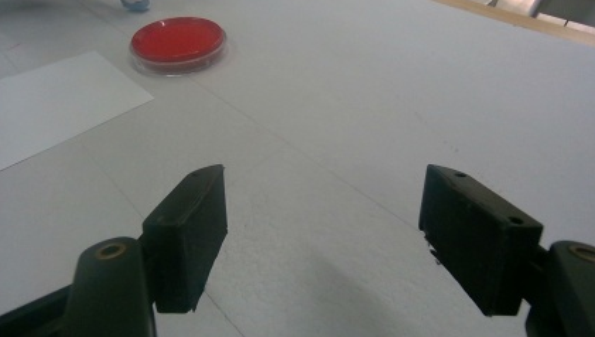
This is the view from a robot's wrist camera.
What's the camera's distance to the spot at [318, 98] in metres? No need to be exact. Number only. 0.23
What's the camera's distance to the spot at [127, 160] in metres? No need to be exact. Number only. 0.18
What's the camera's distance to the spot at [151, 223] in metres? No need to be exact. Number only. 0.07
What's the camera's distance to the spot at [146, 60] in metres? No need to be exact. Number only. 0.24
What's the camera's distance to the spot at [72, 223] in metres? No need to be exact. Number only. 0.15
What's the camera's distance to the spot at [264, 275] in metres? No need to be exact. Number only. 0.14
For this image, is the spot at [436, 238] less than 0.047 m away from the camera? True or false? false
Can you measure the spot at [436, 238] to the spot at [146, 60] in metres? No need to be exact. Number only. 0.24
